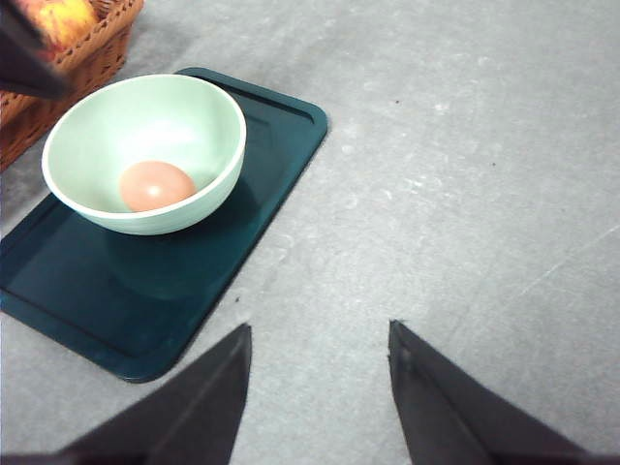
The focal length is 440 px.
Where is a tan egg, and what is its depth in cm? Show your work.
Pixel: (156, 185)
Edges: (120, 193), (186, 175)
Size in pixels = √((186 − 120)² + (193 − 175)²) = 68 px
True size ≈ 4.8 cm
Distance from the camera = focal length × true size ÷ size in pixels = 440 × 4.8 ÷ 68 = 31.1 cm
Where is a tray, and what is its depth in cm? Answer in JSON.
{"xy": [98, 301], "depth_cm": 29.7}
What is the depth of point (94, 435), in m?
0.072
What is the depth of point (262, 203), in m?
0.341
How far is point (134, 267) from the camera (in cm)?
31.1
